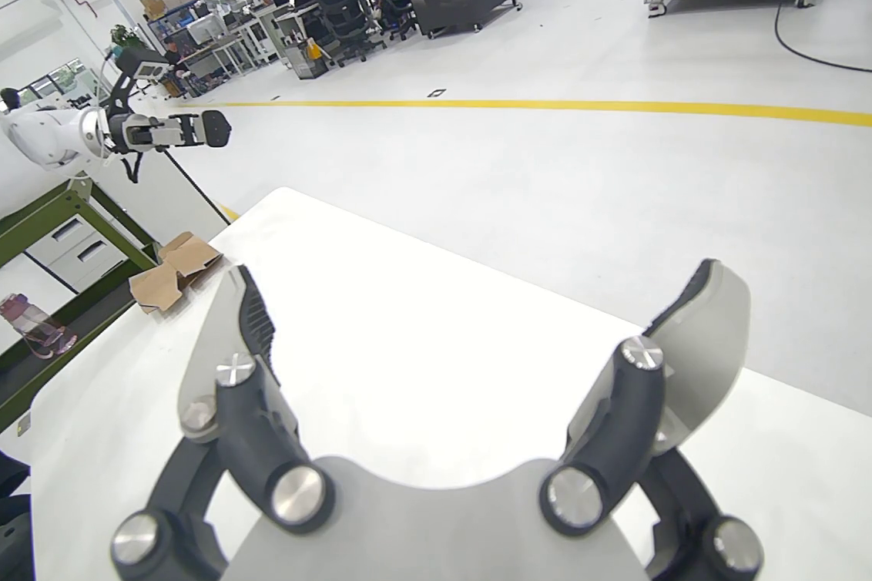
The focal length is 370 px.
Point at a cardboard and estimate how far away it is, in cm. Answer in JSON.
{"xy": [186, 256], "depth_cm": 62.5}
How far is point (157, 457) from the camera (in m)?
0.41
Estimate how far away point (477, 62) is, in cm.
284.1
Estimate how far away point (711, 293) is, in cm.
7.9
